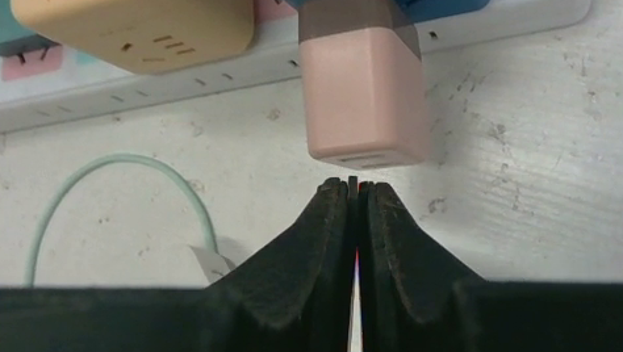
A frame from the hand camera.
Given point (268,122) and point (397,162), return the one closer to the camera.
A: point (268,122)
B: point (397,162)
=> B
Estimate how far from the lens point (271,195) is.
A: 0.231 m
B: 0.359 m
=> A
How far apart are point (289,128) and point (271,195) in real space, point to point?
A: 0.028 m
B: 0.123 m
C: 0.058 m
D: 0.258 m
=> A
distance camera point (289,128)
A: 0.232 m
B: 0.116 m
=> A
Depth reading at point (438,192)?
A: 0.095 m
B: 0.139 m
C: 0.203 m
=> C
